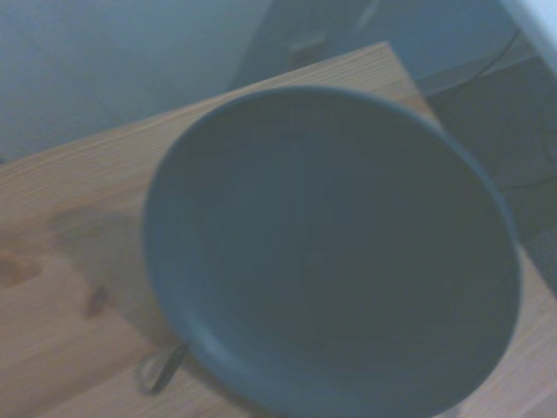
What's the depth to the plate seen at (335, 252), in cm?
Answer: 32.0 centimeters.
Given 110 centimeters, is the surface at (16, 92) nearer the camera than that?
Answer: Yes.
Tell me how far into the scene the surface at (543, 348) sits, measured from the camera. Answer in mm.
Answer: 419 millimeters.
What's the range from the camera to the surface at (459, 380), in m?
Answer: 0.283 meters.
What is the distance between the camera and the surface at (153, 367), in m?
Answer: 0.358 meters.
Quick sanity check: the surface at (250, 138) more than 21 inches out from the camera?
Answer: No.
